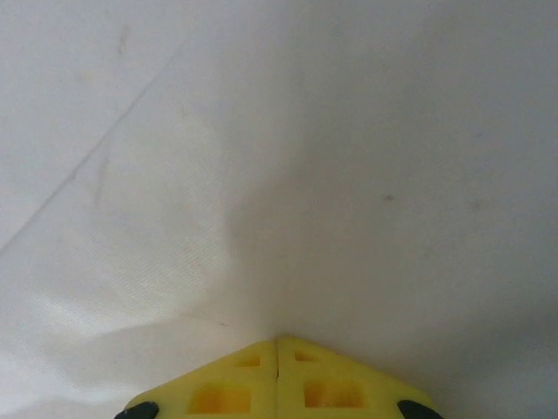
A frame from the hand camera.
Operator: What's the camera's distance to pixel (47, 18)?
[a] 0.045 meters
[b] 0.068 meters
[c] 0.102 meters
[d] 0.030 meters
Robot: c
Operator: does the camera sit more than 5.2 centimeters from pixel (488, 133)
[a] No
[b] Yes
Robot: b
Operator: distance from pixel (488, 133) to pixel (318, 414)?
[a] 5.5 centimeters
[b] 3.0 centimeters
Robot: a
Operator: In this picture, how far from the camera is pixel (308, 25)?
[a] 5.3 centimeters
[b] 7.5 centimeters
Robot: b
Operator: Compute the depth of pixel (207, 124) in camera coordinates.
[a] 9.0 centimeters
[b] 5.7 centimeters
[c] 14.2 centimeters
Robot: a
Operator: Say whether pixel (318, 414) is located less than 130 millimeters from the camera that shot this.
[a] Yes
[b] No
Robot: a
